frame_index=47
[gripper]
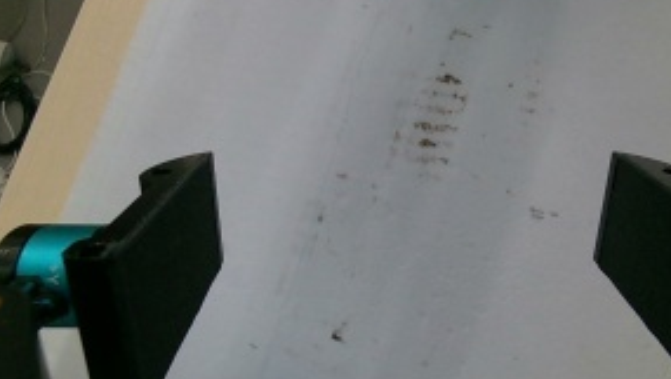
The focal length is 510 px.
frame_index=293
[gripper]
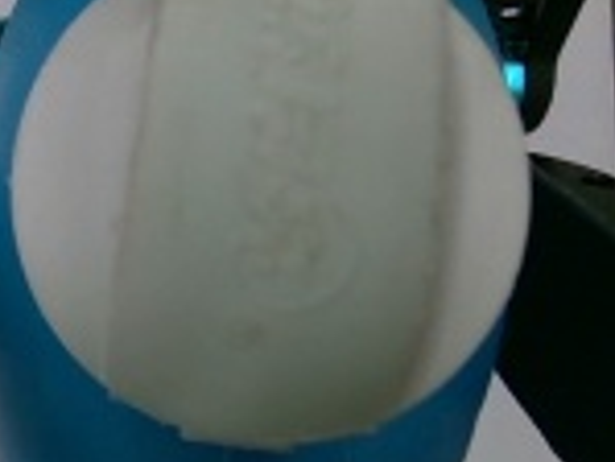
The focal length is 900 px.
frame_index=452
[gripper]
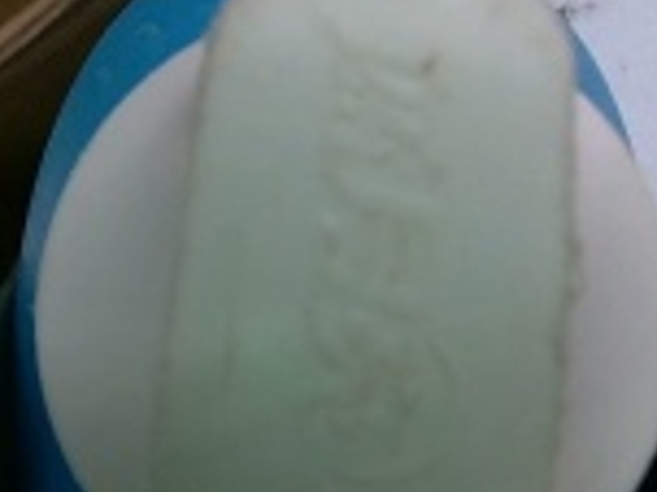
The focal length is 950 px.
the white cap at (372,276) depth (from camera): 62 mm
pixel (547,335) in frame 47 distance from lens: 287 mm
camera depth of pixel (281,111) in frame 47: 368 mm
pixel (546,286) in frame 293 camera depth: 101 mm
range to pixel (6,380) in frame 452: 85 mm
